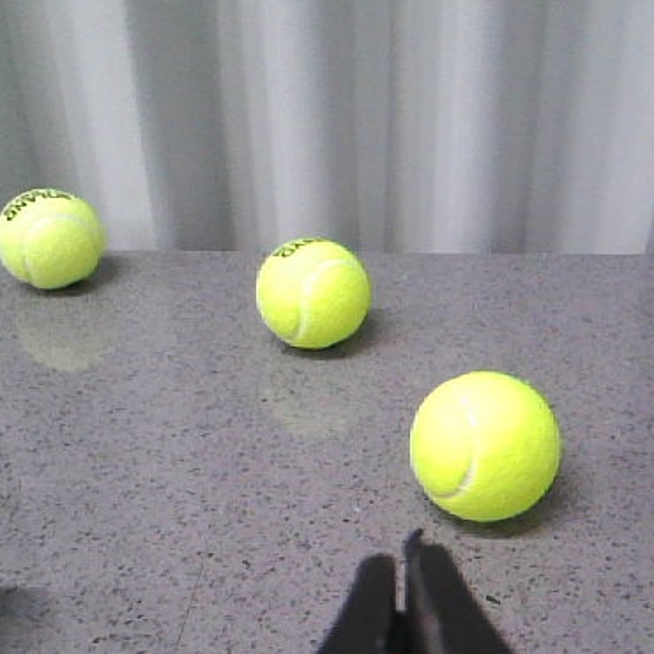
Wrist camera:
<question>Let's figure out how wide the tennis ball at column 485, row 432 is. [centimeters]</question>
<answer>About 6.5 cm</answer>
<question>Checking: how far is the tennis ball at column 485, row 432 from my camera right now? [centimeters]</question>
<answer>About 36.3 cm</answer>
